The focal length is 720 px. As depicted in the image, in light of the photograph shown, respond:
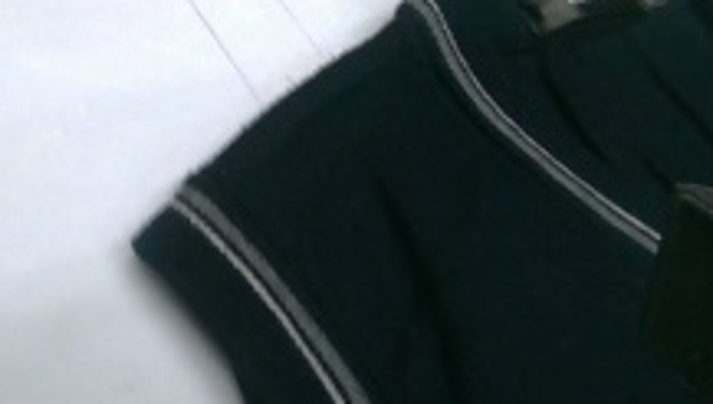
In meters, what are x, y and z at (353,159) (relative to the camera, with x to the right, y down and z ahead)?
(-0.002, -0.012, 0.213)

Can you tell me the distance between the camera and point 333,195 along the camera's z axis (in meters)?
0.20

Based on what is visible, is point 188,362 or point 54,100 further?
point 54,100

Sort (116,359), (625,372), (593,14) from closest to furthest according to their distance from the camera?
(116,359), (625,372), (593,14)

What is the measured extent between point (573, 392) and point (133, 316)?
11.1 cm

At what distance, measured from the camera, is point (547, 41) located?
0.27 meters

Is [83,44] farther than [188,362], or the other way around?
[83,44]

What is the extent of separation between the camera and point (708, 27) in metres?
0.31

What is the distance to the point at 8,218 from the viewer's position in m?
0.17

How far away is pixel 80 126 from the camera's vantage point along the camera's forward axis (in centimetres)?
19.4

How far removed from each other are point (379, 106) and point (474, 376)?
92 millimetres

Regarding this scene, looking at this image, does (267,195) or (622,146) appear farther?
(622,146)

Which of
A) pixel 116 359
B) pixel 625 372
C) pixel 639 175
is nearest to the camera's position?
pixel 116 359

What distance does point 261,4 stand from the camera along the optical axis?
0.25 meters

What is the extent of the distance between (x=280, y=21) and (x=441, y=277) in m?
0.11

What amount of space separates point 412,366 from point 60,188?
101mm

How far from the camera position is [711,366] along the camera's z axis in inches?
3.27

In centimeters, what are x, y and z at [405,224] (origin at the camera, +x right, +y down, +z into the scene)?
(1.3, 0.7, 20.3)

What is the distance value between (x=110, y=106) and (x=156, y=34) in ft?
0.12

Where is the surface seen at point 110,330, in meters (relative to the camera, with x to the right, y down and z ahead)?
(-0.058, 0.030, 0.161)

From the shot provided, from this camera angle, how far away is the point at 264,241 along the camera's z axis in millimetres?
187

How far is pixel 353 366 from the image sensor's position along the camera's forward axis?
0.17 metres

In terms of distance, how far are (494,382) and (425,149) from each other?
0.251 ft
